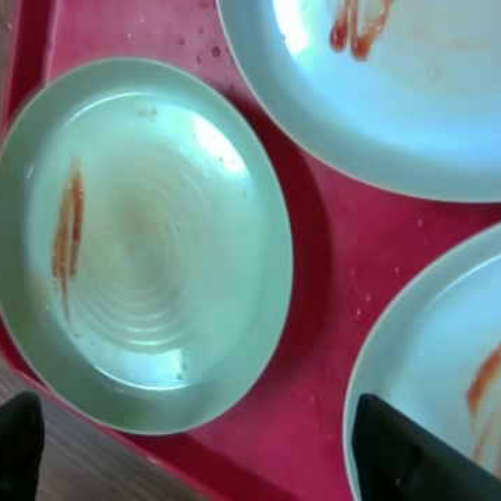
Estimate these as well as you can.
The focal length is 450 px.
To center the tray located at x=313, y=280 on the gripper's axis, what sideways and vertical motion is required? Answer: Shift 5.0 centimetres to the right and 2.4 centimetres down.
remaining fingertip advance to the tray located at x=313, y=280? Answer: Something like 10.3 centimetres.
